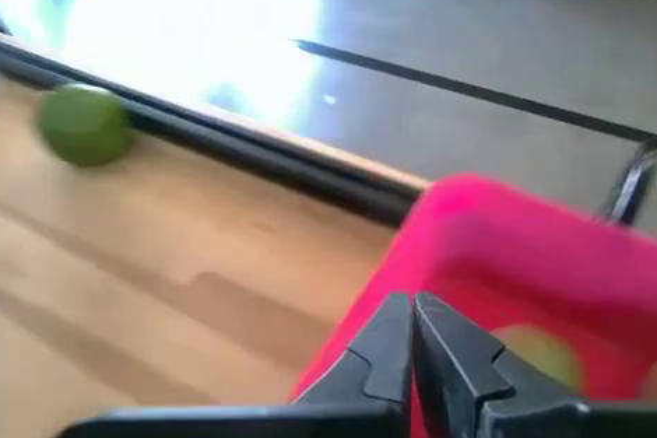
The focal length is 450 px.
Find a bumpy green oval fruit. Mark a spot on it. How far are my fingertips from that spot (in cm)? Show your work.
Where the fingertips would meet: pixel (419, 310), depth ≈ 10.9 cm
Bumpy green oval fruit: pixel (81, 115), depth ≈ 27.9 cm
Ahead = object depth − fingertip depth = 27.9 − 10.9 = 17.0 cm
Right of the fingertips ≈ -19.3 cm
Down from the fingertips ≈ -9.1 cm
Straight-line distance = √(ahead² + right² + down²) = √(17.0² + (-19.3)² + (-9.1)²) = 27.3 cm
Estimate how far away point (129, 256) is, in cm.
25.4
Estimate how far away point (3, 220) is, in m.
0.275
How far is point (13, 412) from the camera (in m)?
0.204
